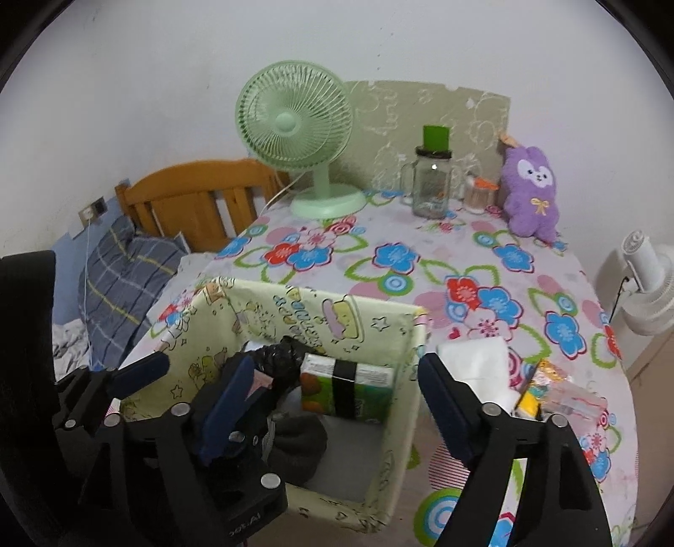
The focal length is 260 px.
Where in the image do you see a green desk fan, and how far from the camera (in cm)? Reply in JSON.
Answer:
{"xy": [295, 122], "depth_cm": 35.5}

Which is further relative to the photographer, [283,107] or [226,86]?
[226,86]

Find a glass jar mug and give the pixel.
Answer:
(432, 185)

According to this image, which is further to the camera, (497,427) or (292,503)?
(292,503)

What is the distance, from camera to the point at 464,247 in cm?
40.6

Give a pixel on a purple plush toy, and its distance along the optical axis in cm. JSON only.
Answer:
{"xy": [533, 189], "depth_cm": 38.0}

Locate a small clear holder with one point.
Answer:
[478, 196]

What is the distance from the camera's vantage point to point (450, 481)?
0.518 feet

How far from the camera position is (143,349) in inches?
11.46

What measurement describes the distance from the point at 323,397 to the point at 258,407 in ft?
0.29

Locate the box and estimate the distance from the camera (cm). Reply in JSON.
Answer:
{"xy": [405, 400], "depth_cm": 13.9}

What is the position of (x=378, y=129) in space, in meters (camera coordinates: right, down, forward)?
(0.104, -0.374, 0.524)

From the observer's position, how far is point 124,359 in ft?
2.00

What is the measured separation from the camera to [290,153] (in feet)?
1.34

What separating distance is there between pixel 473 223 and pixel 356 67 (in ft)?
1.44

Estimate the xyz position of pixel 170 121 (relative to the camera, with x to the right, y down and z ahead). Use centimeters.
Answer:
(-56.1, -57.2, 61.7)

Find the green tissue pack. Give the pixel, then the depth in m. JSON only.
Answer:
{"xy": [346, 387], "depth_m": 0.186}

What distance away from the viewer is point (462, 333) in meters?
0.27

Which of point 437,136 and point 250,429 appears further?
point 437,136

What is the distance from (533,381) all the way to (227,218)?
92.6cm

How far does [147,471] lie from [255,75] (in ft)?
1.67

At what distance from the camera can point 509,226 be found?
436 mm

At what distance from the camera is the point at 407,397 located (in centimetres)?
13.5
